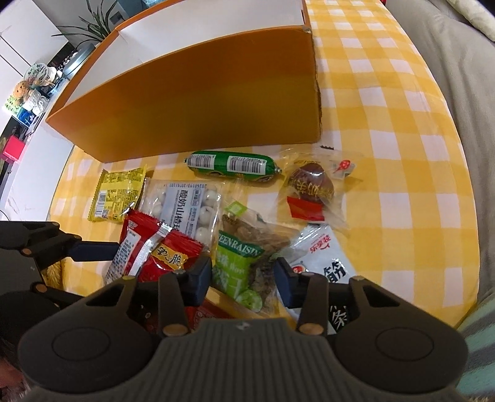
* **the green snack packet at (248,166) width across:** 21 mm
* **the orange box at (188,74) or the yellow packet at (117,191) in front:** The orange box
